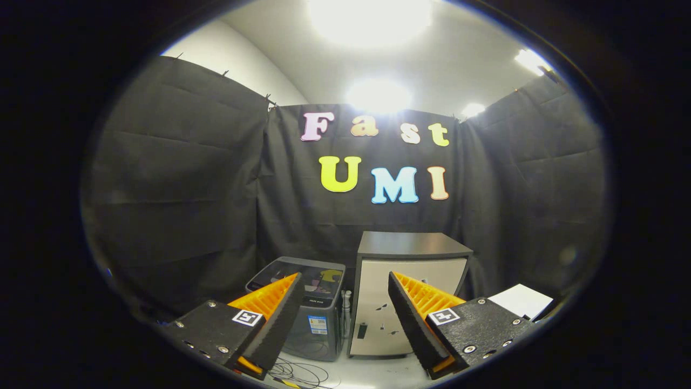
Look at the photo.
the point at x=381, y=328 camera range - 0.50 metres.
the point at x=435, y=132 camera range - 1.38 metres.
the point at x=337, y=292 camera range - 0.61 metres.
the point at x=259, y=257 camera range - 1.15 metres.
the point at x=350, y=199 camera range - 1.31 metres.
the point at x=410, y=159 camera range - 1.33 metres.
